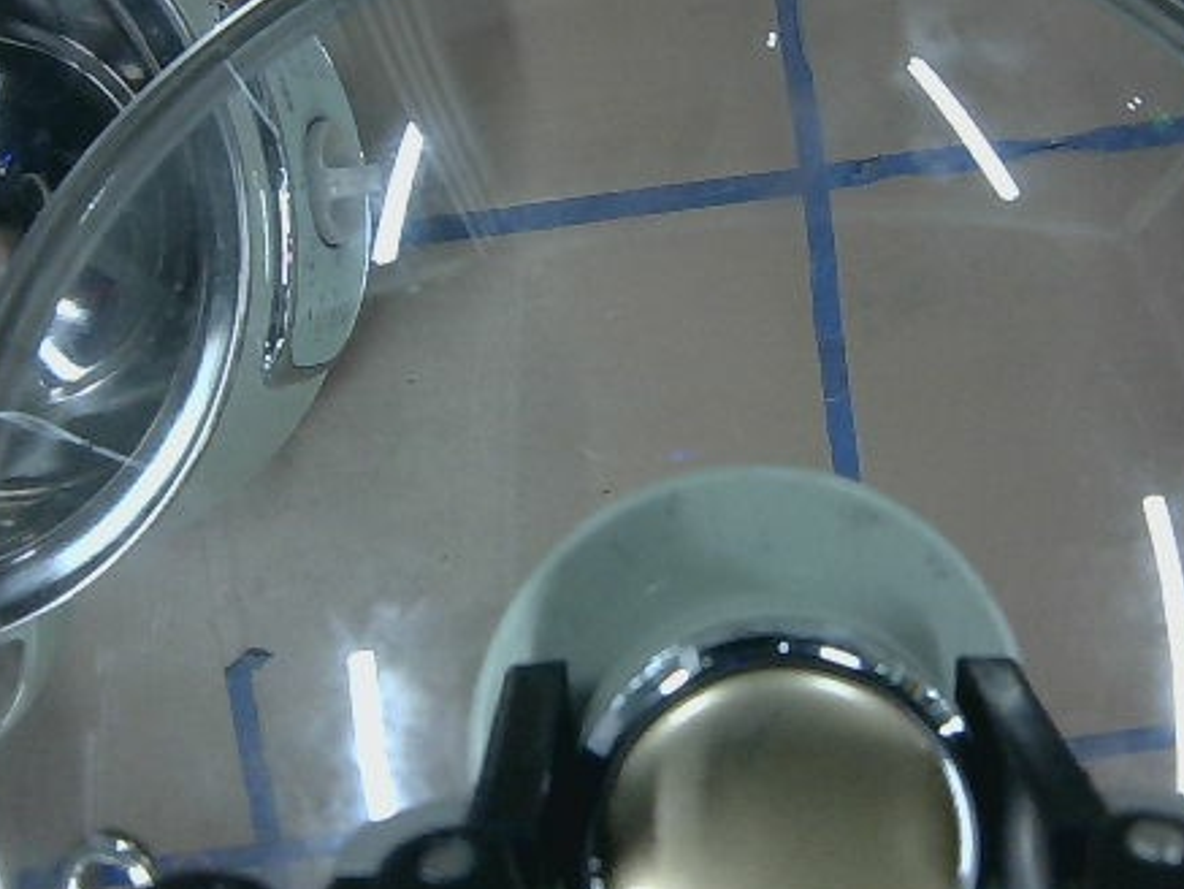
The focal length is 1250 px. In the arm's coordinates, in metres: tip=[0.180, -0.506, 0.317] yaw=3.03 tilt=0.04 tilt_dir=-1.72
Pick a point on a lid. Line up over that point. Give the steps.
Lid: pixel (705, 161)
Spot straight below the gripper: (762, 738)
Gap right in the image ~ 0.003 m
Gap up in the image ~ 0.084 m
Image right, in the arm's axes = (cos(yaw), sin(yaw)) = (cos(3.03), sin(3.03)) = (-0.994, 0.111)
Image up, in the arm's axes = (-sin(yaw), cos(yaw)) = (-0.111, -0.994)
Move = gap right * image right + gap up * image up = 0.003 * (-0.994, 0.111) + 0.084 * (-0.111, -0.994) = (-0.012, -0.083) m
Target = tip + move = (0.180, -0.506) + (-0.012, -0.083) = (0.168, -0.589) m
Distance to move = sqrt((-0.012)**2 + (-0.083)**2) = 0.084 m
Already lined up (within 0.02 m)? 0.084 >= 0.02, so no
